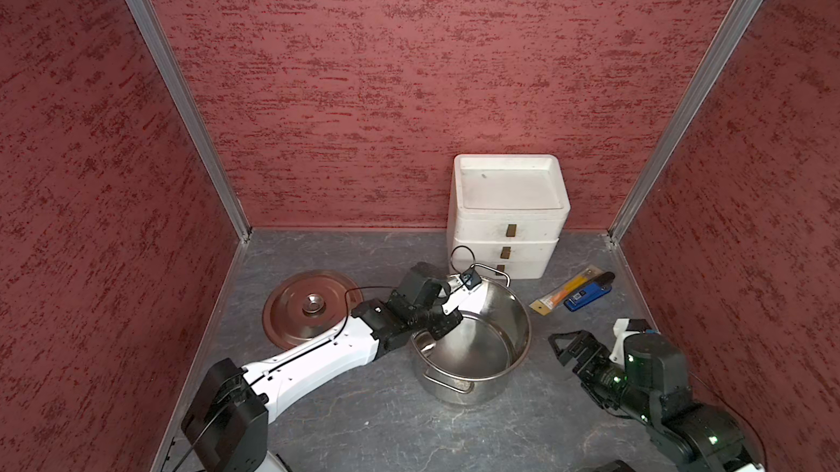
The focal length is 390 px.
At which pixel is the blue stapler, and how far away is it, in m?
(602, 284), 1.062 m
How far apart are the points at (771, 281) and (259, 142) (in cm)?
117.7
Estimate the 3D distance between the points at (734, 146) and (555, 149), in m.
0.376
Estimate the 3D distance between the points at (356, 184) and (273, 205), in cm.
27.7
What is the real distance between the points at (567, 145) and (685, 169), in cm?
28.7
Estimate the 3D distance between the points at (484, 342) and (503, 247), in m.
0.249
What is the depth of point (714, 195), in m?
0.872
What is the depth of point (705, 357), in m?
0.905
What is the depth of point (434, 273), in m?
0.675
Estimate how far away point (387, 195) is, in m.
1.170
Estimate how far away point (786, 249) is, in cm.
70.7
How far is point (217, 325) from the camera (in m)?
1.036
